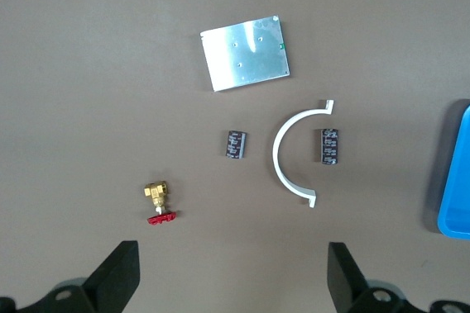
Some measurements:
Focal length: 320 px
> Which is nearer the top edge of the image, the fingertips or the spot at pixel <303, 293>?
The fingertips
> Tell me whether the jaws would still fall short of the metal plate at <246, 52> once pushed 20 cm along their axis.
Yes
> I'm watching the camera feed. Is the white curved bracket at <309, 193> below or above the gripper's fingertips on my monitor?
Above
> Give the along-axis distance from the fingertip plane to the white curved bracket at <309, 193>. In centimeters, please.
42 cm
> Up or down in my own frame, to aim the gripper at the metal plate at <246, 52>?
Up
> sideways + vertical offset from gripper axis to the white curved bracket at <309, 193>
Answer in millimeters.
112 mm to the right, 76 mm down
